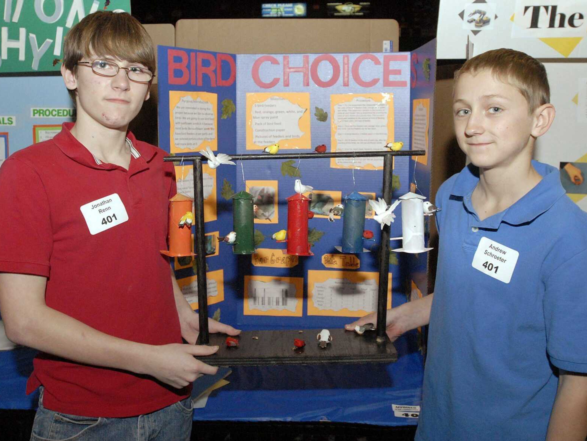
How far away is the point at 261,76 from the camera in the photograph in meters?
1.97

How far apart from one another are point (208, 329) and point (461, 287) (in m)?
0.65

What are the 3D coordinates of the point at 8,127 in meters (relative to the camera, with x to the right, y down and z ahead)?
(-1.16, -0.38, 2.07)

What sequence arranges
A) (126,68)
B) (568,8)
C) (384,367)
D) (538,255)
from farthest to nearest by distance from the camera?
(384,367), (568,8), (126,68), (538,255)

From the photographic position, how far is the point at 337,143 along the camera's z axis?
1990 mm

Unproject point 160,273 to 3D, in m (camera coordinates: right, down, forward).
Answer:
(-0.33, 0.13, 1.27)

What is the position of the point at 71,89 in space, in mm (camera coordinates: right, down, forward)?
(-522, -308, 1199)

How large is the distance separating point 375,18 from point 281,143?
2393 millimetres

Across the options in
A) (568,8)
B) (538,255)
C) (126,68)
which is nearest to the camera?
(538,255)

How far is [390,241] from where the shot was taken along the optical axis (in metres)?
2.05

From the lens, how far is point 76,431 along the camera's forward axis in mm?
1140

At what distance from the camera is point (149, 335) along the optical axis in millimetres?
1233

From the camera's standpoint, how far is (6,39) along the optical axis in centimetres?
195

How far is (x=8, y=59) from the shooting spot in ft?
6.51

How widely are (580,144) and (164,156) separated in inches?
51.5

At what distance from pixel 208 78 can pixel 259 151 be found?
1.10 feet

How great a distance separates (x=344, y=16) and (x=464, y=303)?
3468 millimetres

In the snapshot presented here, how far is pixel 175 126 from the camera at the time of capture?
5.85ft

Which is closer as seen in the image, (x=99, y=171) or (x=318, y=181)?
(x=99, y=171)

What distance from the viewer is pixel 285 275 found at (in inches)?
82.4

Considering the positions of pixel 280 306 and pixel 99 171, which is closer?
pixel 99 171

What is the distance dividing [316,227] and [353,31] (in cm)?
82

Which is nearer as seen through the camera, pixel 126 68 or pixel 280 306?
pixel 126 68
